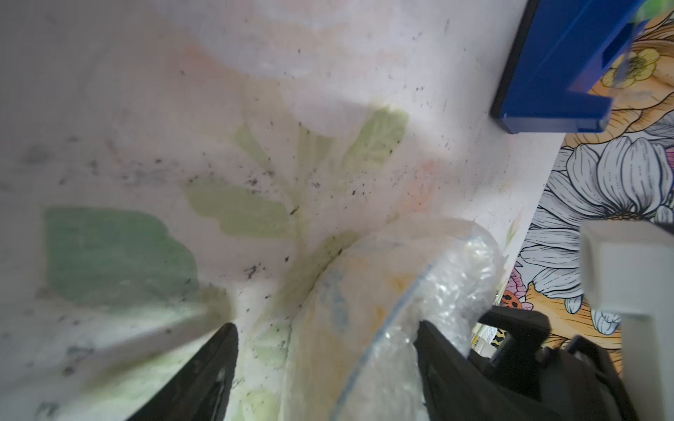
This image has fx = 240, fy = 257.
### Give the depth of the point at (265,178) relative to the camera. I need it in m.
Approximately 0.090 m.

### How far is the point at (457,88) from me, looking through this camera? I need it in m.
Estimated at 0.151 m.

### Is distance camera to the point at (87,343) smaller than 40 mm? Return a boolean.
False

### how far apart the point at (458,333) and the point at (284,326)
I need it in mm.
Straight line: 84 mm.

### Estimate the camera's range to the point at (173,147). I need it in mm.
Roughly 69 mm from the viewpoint.

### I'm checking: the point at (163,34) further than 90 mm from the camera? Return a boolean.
False

